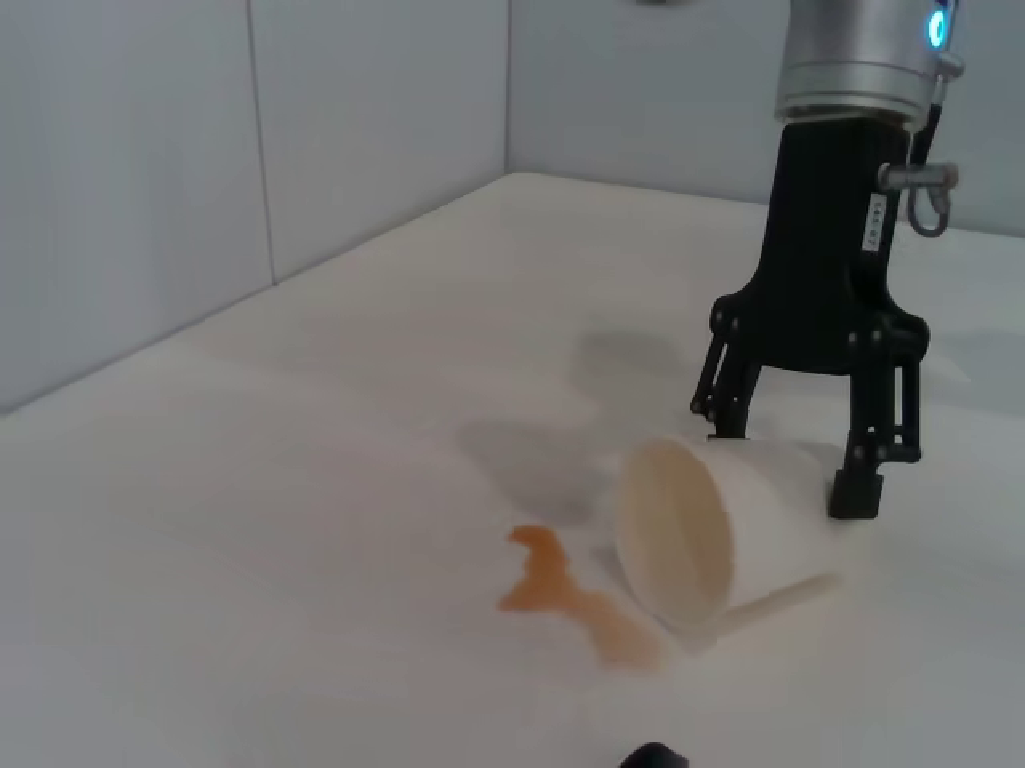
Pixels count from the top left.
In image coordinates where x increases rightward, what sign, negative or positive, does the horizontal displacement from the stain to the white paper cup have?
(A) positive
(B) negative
A
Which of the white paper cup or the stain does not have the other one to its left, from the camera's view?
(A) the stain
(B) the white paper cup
A
